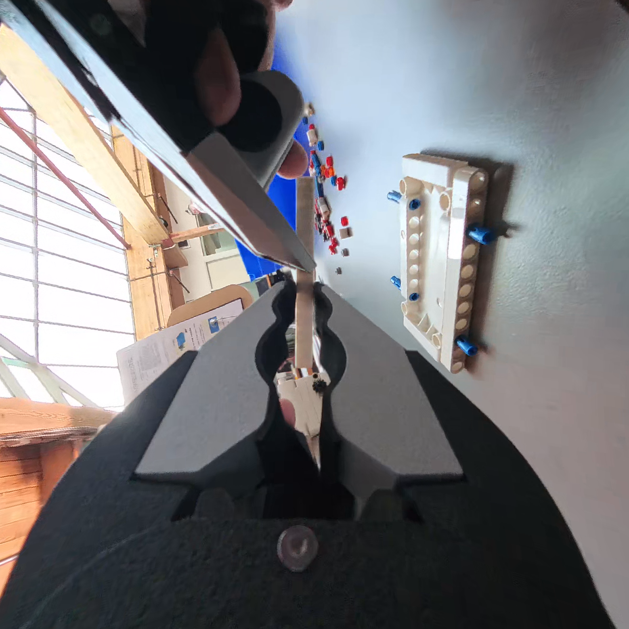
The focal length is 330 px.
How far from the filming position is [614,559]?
0.10 m

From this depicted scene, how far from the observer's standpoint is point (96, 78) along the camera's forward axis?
113 millimetres

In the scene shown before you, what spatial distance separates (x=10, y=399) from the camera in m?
2.38

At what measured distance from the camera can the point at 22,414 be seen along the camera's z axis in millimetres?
2440

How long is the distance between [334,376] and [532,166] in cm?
8.1

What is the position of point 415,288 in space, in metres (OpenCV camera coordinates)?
(0.053, -0.014, 0.174)

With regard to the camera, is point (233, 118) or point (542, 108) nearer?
point (542, 108)

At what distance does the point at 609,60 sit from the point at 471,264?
63 mm

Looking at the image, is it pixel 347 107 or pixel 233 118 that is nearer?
pixel 233 118

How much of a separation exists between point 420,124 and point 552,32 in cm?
6.1

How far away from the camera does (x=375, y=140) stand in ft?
0.59

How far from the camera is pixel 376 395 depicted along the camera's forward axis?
0.269 feet

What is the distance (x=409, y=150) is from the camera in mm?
149

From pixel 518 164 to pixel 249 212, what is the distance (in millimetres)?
88

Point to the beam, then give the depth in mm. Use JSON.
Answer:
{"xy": [305, 220], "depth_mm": 141}

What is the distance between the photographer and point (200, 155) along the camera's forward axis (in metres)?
0.11

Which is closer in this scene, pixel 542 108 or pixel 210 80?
pixel 542 108

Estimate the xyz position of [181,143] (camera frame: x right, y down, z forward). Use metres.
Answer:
(-0.044, -0.056, 0.106)
